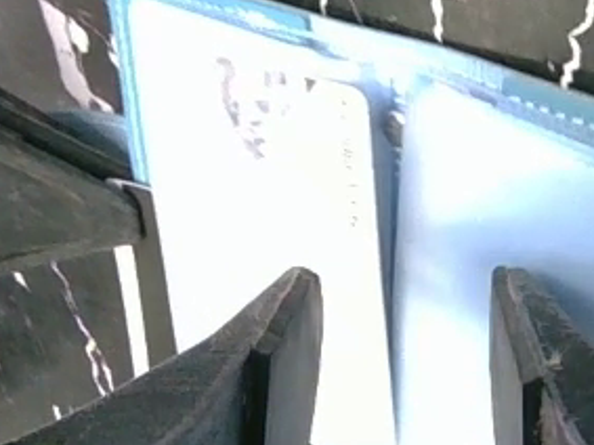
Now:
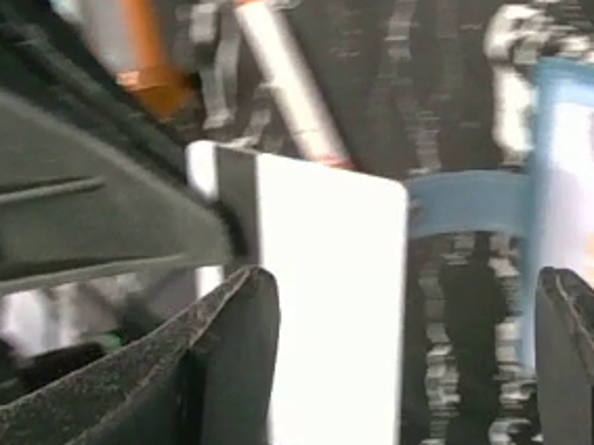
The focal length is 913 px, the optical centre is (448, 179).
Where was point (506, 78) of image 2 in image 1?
[48, 11]
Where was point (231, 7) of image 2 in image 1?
out of view
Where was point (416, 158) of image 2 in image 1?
out of view
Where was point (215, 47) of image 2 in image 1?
out of view
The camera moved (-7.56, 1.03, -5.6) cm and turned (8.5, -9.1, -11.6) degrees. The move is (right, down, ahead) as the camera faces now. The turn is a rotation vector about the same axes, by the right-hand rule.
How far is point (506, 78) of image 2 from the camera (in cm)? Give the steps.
Match in image 1: (48, 11)
Lens distortion: small
Without the rotation = (48, 11) rotated by (-8.5, 9.1, 11.6) degrees = (242, 95)
Shift in x = 242 − 506 = -264 px
Pixels from centre = 242 − 448 = -206 px
Depth = (focal length × move right − pixels from centre × move ahead) / shift = (913 × (-7.56) − (-206) × (-5.6)) / (-264) = (-6902.28 − 1153.6) / (-264) = -8055.88 / (-264) = 30.5 cm
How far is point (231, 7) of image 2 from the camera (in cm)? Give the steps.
Match in image 1: out of view, so can't triangulate
Estimated depth ≈ 43.3 cm
